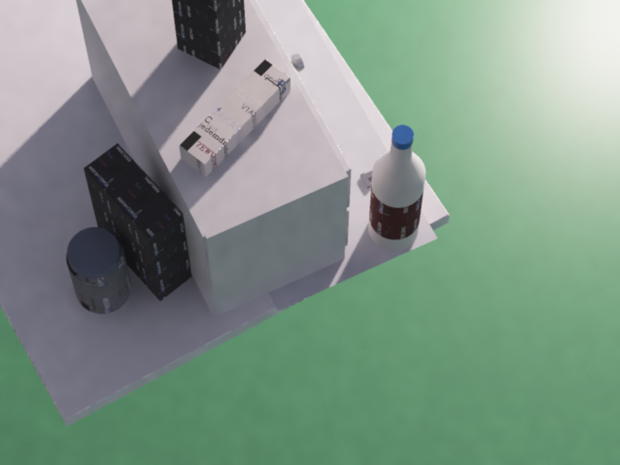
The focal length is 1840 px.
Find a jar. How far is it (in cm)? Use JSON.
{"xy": [98, 270], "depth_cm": 259.4}
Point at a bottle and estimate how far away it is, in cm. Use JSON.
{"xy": [397, 193], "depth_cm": 258.9}
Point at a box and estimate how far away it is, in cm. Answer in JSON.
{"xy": [139, 221], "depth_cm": 253.7}
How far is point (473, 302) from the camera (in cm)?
343.0
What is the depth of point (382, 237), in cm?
272.9
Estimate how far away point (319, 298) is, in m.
3.433
